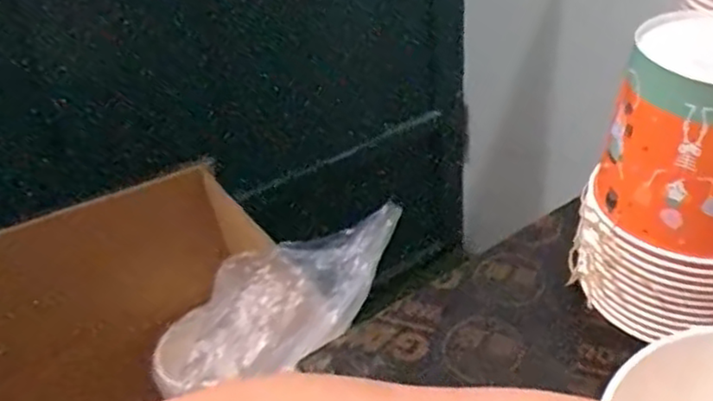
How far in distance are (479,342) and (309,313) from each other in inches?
10.16

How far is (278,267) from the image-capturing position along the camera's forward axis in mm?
822

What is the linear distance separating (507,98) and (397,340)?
1.076 m

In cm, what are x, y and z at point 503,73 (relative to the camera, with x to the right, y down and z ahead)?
(33.6, -28.8, 149.8)

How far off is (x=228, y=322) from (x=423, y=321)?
27.9 cm

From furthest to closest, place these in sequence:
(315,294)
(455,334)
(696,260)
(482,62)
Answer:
(482,62), (315,294), (455,334), (696,260)

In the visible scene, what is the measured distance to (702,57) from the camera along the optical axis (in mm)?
459

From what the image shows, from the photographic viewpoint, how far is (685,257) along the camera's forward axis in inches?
18.67

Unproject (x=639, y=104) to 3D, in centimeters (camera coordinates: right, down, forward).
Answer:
(20.4, -6.9, 46.1)

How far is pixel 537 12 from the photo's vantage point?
1390mm

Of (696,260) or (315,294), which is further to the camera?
(315,294)

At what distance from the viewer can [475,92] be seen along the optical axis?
1.559 meters

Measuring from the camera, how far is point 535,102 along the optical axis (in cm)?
149.8

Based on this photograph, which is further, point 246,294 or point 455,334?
point 246,294

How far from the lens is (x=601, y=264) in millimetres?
530

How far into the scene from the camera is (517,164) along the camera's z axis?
5.167ft

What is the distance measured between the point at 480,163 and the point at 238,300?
37.23 inches

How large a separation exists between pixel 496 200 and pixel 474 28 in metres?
0.416

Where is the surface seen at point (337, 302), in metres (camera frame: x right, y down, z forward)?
(-0.015, 0.109, 0.750)

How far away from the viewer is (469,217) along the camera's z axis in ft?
5.470

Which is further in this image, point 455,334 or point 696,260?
point 455,334

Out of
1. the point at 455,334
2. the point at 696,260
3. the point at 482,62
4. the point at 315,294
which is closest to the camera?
the point at 696,260

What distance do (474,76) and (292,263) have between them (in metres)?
0.863
